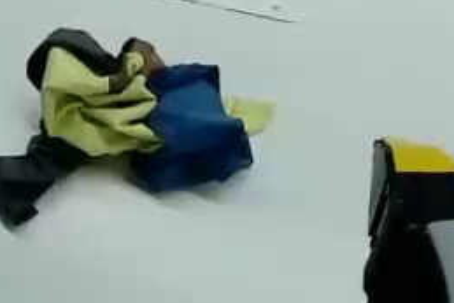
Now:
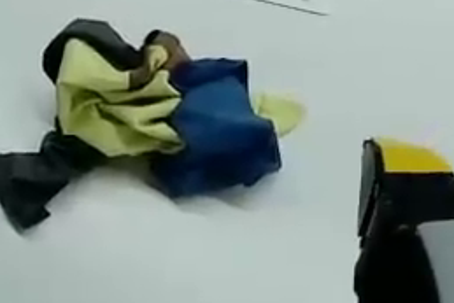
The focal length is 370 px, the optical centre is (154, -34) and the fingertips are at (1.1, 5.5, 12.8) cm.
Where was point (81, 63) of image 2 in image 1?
[63, 70]
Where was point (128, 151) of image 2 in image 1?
[110, 150]
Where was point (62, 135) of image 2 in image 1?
[47, 138]
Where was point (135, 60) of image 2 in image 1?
[114, 66]
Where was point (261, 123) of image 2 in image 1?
[232, 122]
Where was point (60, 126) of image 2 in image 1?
[45, 129]
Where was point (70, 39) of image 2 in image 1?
[53, 47]
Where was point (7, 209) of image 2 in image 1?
out of view
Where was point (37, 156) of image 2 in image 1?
[24, 158]
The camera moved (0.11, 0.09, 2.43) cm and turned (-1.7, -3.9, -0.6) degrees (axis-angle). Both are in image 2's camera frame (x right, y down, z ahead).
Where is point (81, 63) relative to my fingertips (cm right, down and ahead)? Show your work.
Same point in image 1: (63, 70)
Lens distortion: small
Without the rotation = (63, 70) rotated by (1.7, 3.9, 0.6) degrees = (89, 56)
Parallax in x = 89 - 81 = 8 px, too small to triangulate
Depth ≈ 30.4 cm
Right of the camera ≈ -6.2 cm
Down from the camera ≈ 8.4 cm
From the fingertips = (right, down, depth) - fingertips = (-6.2, 8.4, 30.4) - (1.1, 5.5, 12.8) = (-7.3, 2.9, 17.6) cm
Between the fingers? no
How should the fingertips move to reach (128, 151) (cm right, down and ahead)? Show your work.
Same point in image 1: (110, 150)
Lens distortion: too large to triangulate
Depth ≈ 27.7 cm
Right of the camera ≈ -2.1 cm
Down from the camera ≈ 15.3 cm
From the fingertips = (right, down, depth) - fingertips = (-2.1, 15.3, 27.7) - (1.1, 5.5, 12.8) = (-3.2, 9.8, 14.9) cm
Between the fingers? no
